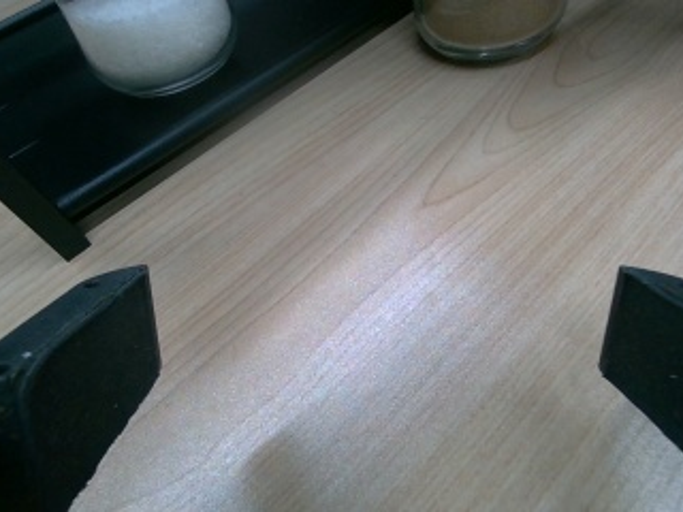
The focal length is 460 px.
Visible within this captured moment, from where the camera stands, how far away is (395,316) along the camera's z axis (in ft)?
0.418

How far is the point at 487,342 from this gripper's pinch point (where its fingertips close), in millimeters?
34

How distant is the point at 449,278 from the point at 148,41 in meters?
0.143

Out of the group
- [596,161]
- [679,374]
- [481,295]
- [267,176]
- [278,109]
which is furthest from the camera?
[278,109]

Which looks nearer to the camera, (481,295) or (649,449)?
(649,449)

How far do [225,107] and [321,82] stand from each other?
0.153 feet

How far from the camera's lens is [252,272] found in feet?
0.478

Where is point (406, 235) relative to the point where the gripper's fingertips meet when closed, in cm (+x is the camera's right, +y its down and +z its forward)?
(1.3, -1.4, 3.0)

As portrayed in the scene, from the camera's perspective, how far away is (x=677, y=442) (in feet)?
0.241

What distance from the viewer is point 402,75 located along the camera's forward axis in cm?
19.6

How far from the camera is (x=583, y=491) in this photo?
9.6 centimetres

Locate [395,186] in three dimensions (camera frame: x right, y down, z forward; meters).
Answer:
(0.018, -0.023, 0.157)

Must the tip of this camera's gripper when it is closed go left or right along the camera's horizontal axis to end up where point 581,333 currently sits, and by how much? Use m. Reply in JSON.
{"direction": "right", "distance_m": 0.052}

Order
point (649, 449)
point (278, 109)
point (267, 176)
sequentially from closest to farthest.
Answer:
point (649, 449) → point (267, 176) → point (278, 109)

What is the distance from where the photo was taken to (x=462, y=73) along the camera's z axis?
0.622ft

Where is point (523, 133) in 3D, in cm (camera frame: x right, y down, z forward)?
(6.3, -4.3, 16.2)

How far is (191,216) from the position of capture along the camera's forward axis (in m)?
0.166

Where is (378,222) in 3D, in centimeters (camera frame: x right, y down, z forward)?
(1.2, -1.1, 14.9)

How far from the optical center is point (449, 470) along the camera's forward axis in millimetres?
102

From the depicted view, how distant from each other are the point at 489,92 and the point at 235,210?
0.106m

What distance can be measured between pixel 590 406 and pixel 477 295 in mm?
37

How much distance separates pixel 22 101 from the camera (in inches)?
8.56

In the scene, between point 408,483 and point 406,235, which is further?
point 406,235

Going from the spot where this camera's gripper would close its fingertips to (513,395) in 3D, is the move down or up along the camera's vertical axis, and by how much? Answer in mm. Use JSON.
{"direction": "down", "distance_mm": 25}

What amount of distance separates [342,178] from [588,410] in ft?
0.336

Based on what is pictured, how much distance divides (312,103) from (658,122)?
0.125 meters

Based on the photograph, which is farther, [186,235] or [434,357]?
[186,235]
